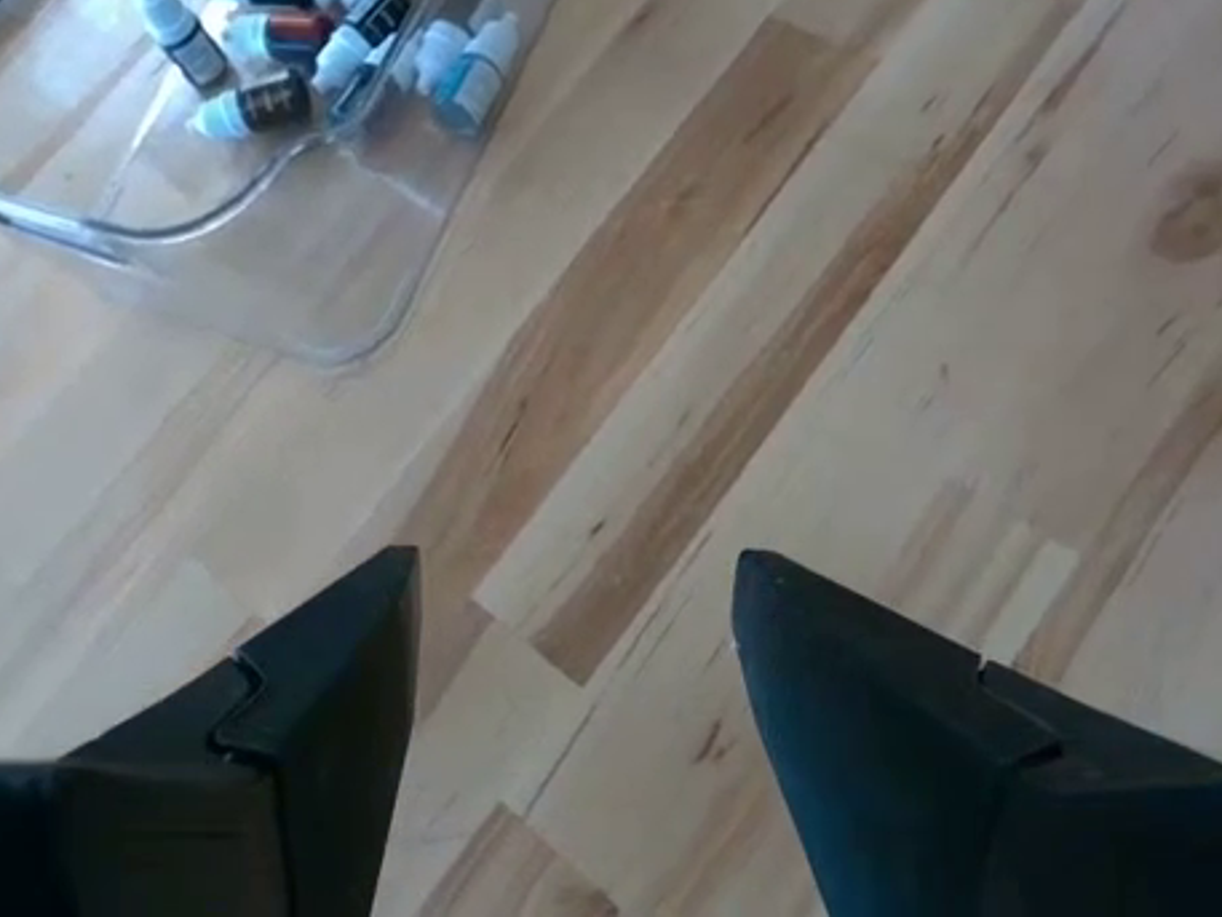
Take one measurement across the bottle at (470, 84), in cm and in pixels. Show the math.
True size ≈ 4.9 cm
Endpoints: (448, 130), (506, 15)
Size in the image = sqrt((506 - 448)^2 + (130 - 15)^2) = 129 px
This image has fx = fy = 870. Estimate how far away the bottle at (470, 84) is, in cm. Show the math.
Depth = focal length * true size / size in the image = 870 * 4.9 / 129 = 33.0 cm
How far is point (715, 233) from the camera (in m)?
0.29
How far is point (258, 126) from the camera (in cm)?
34.1
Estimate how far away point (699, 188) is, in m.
0.30
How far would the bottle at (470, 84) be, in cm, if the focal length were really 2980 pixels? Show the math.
Depth = focal length * true size / size in the image = 2980 * 4.9 / 129 = 113.2 cm
